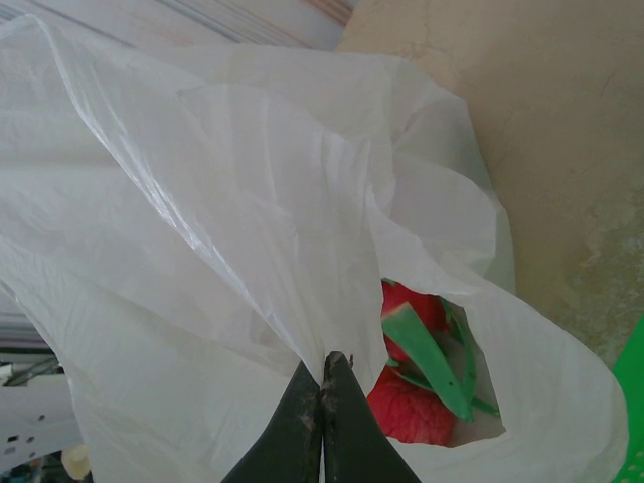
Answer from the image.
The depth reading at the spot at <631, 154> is 26.6 cm.
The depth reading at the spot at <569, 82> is 31.0 cm.
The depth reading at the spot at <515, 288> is 30.9 cm.
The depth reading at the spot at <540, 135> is 32.0 cm.
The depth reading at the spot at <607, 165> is 27.6 cm.
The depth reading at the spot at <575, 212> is 28.7 cm.
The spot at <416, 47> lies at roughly 46.5 cm from the camera.
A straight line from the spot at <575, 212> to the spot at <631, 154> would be 5.0 cm long.
